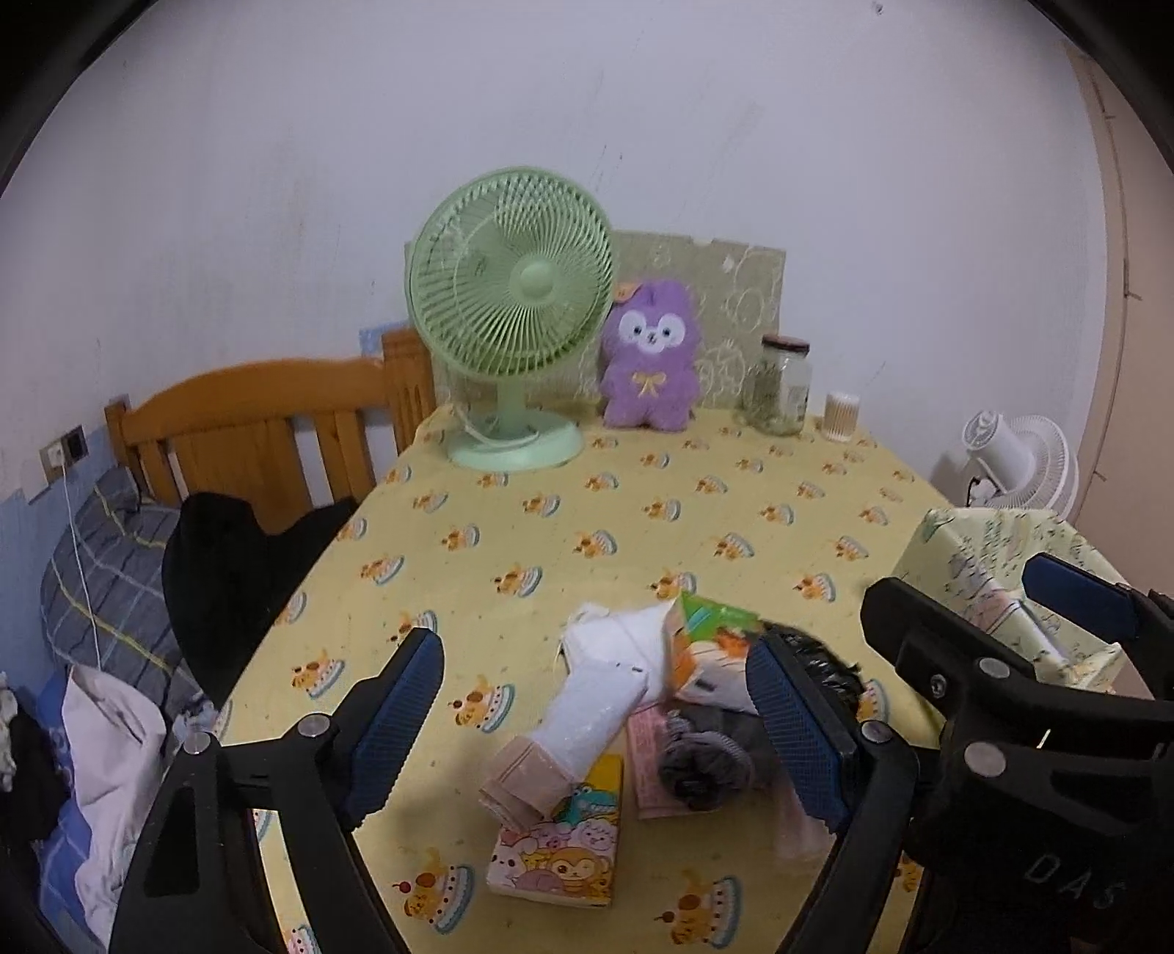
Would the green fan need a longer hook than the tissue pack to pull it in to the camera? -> yes
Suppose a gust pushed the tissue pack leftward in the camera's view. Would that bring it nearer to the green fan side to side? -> yes
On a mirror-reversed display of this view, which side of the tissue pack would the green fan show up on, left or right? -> right
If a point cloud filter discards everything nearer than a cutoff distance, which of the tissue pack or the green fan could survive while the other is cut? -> the green fan
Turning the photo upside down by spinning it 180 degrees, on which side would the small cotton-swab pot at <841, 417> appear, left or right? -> left
